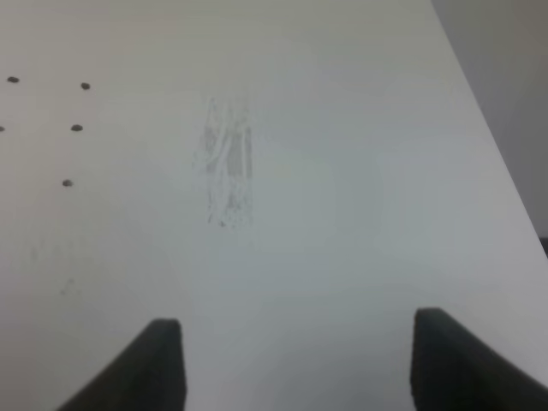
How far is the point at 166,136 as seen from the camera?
1.626 ft

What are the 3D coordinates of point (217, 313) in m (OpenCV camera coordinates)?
(-0.040, 0.078, 0.383)

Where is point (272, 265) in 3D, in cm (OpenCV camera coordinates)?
(0.0, 4.5, 41.2)

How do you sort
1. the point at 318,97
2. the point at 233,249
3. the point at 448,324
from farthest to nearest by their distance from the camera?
the point at 318,97, the point at 233,249, the point at 448,324

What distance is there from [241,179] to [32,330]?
20.5 cm

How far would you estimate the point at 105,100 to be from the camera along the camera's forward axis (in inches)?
20.51

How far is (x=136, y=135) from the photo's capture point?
49.3 centimetres

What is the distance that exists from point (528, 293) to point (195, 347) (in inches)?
10.26

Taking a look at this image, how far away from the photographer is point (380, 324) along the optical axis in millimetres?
385

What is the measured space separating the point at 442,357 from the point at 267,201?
1.147ft

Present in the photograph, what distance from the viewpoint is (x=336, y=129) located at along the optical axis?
20.17 inches

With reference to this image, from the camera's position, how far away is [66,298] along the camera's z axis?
1.260 ft

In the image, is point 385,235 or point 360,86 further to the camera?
point 360,86

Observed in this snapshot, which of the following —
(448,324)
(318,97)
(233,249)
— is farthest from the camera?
(318,97)

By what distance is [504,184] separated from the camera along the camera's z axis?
47.7cm

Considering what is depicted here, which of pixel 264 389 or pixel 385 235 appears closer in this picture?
pixel 264 389

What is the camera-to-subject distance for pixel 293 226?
43.6 centimetres

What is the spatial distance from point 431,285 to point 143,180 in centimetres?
26.0

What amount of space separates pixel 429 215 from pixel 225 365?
0.714 ft

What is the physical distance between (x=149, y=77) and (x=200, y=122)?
8.8 centimetres

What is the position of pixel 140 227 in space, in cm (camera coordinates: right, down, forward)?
(-10.9, 1.5, 42.8)

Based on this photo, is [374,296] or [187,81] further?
[187,81]

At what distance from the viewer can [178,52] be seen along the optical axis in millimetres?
578
